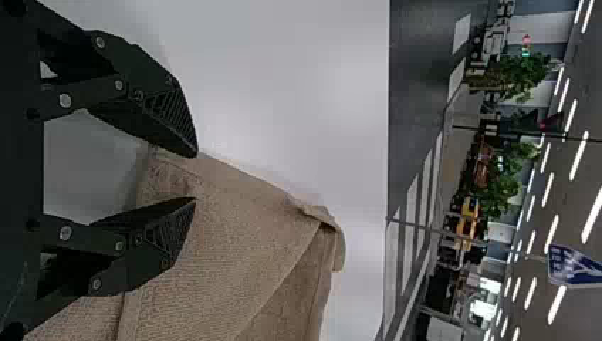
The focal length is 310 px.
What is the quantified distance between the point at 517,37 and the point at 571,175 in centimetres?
726.4

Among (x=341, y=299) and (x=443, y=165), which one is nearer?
(x=341, y=299)

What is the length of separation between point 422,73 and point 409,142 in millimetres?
935

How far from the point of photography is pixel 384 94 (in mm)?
493

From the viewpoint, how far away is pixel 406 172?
422.0 cm

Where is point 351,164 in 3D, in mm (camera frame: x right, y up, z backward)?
(72, 7, -443)

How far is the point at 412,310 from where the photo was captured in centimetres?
645.3

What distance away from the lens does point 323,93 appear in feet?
1.144

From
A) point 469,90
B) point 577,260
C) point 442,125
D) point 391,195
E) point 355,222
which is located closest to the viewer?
point 355,222

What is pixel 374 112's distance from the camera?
18.80 inches

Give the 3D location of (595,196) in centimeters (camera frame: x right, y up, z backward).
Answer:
(520.9, -48.8, -539.1)

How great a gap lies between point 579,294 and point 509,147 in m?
7.623

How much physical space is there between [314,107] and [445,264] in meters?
9.063

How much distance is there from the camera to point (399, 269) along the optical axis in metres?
4.795

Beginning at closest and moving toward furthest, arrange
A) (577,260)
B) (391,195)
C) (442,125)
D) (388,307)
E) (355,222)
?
(355,222) < (577,260) < (391,195) < (388,307) < (442,125)

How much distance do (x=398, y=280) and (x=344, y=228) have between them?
4.936 m

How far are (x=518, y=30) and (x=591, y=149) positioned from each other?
7.826 meters

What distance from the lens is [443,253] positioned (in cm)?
814.3

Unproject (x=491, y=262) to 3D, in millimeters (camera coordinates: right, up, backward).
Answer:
(7031, -3425, -11233)

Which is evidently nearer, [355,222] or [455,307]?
[355,222]

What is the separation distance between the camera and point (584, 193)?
19.361 feet

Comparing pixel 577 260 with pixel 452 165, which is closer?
pixel 577 260

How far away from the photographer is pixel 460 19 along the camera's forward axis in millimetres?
5785
